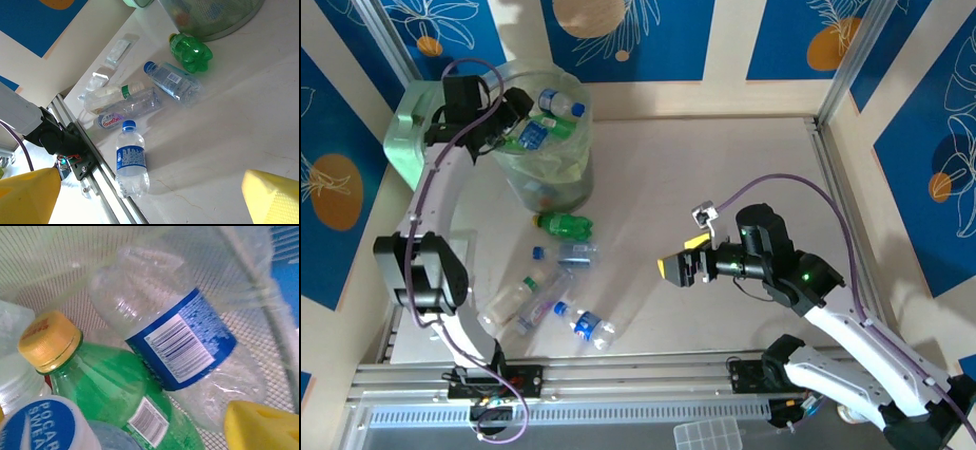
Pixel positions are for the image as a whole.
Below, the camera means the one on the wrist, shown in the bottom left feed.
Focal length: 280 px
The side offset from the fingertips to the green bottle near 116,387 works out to 2 mm right.
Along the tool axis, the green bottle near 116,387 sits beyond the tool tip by 50 mm.
